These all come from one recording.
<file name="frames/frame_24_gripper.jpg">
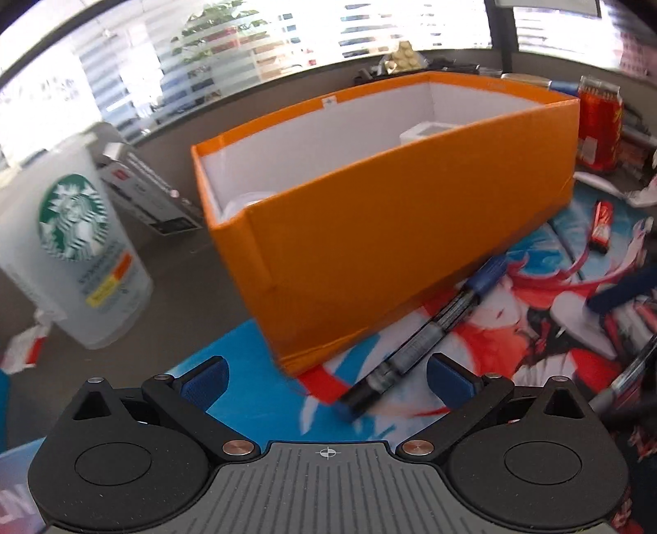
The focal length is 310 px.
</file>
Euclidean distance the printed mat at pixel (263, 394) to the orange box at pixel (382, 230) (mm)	113
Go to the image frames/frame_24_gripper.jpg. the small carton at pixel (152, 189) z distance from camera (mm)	269
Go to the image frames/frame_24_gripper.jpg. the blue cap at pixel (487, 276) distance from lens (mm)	171
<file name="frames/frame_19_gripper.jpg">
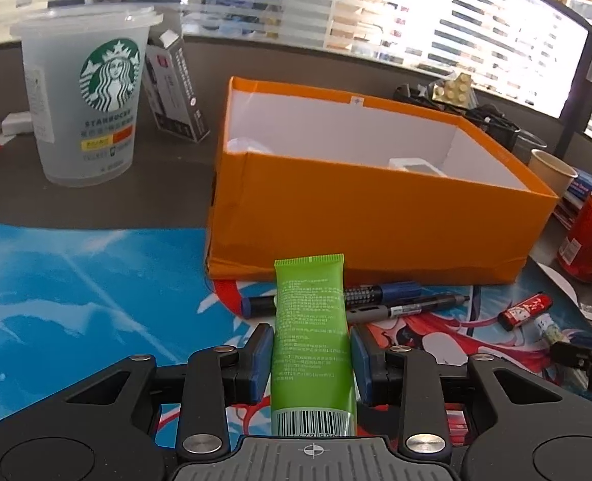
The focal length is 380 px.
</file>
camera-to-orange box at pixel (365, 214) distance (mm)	258
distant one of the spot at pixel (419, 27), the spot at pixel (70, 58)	spot at pixel (419, 27)
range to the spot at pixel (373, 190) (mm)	247
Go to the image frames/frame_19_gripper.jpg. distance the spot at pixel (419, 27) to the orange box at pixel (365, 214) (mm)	398
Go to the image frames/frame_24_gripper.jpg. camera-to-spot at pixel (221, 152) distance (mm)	253
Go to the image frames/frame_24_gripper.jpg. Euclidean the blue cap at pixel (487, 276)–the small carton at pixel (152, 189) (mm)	312
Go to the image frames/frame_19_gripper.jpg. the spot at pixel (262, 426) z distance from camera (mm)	194
